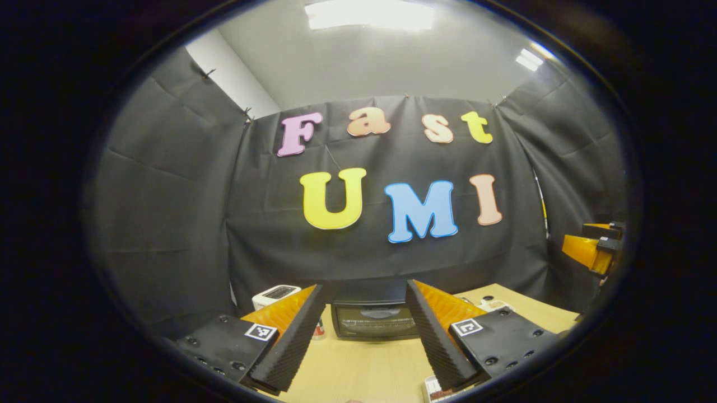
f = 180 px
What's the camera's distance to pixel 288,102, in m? around 1.796 m
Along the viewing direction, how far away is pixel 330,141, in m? around 0.961 m
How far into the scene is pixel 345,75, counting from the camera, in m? around 1.420 m
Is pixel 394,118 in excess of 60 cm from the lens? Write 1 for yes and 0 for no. 1
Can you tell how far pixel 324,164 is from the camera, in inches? around 36.9 in
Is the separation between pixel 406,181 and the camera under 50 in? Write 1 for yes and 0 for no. 1
